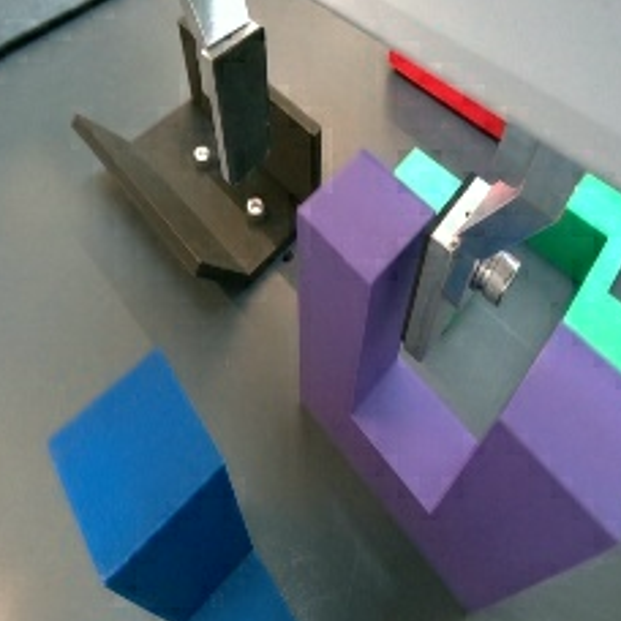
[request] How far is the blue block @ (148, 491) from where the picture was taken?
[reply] about 9.3 cm
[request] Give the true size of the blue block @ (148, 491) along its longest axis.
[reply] about 6.4 cm
